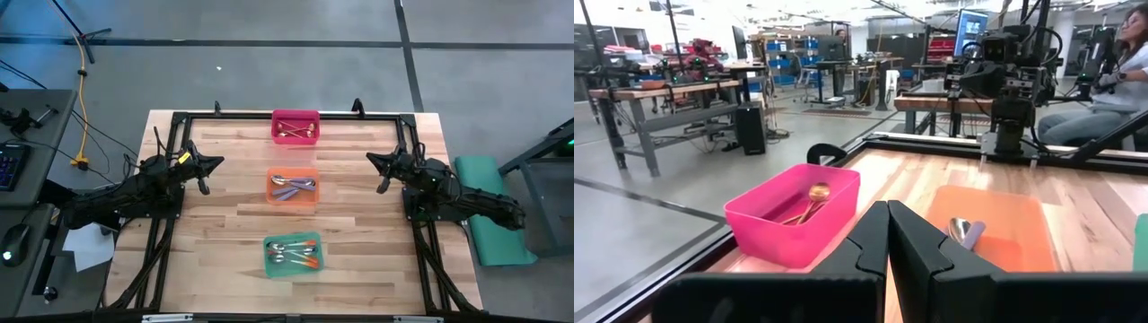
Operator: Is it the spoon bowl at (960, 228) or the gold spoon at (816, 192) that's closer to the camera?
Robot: Of the gold spoon at (816, 192) and the spoon bowl at (960, 228), the one nearer the lens is the spoon bowl.
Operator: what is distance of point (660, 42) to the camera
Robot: The range from the camera to point (660, 42) is 436 centimeters.
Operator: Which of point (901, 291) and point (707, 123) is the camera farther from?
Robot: Of point (901, 291) and point (707, 123), the one sitting further away is point (707, 123).
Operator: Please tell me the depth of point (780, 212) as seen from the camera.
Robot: From the lens, point (780, 212) is about 48 centimeters away.
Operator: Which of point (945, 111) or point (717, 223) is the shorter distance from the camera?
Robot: Weighing point (945, 111) against point (717, 223) for camera distance, the nearer is point (945, 111).
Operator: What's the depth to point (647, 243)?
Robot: The camera is separated from point (647, 243) by 187 centimeters.
